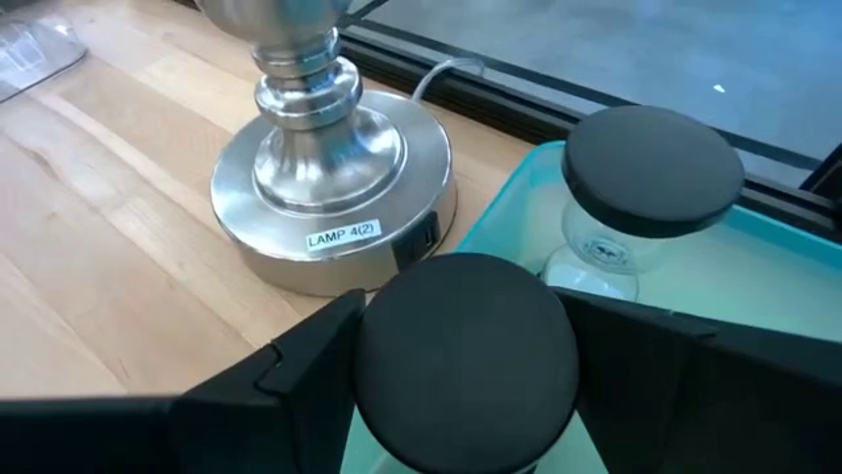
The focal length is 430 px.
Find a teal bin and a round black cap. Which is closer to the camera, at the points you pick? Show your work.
Teal bin: at (750, 271), depth ≈ 17.7 cm
Round black cap: at (466, 361), depth ≈ 8.3 cm
Comparison: 8.3 < 17.7
Closer to the camera: round black cap
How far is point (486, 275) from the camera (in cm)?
9.2
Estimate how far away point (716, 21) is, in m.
1.92
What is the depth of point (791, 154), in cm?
140.7
